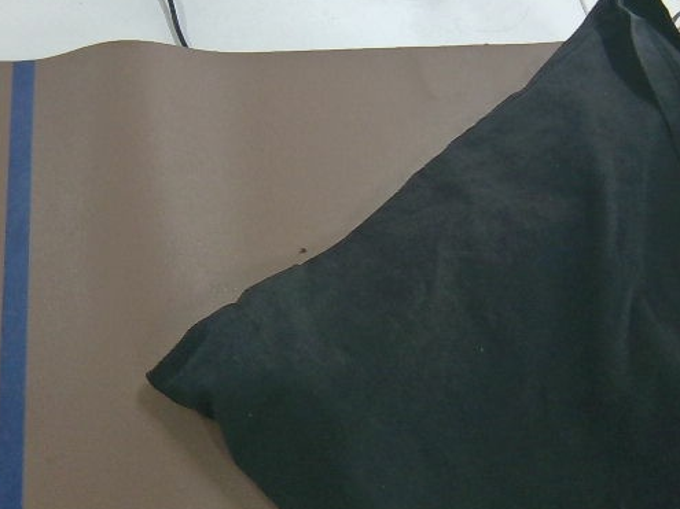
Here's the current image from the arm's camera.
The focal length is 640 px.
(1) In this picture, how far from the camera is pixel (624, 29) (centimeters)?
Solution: 34.5
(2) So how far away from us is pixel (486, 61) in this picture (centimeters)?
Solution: 35.7
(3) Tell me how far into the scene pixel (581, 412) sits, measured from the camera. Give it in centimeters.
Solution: 27.2
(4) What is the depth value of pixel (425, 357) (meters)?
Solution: 0.276
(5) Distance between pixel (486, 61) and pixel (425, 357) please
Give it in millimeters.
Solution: 181
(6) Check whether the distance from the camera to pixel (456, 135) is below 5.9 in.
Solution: no
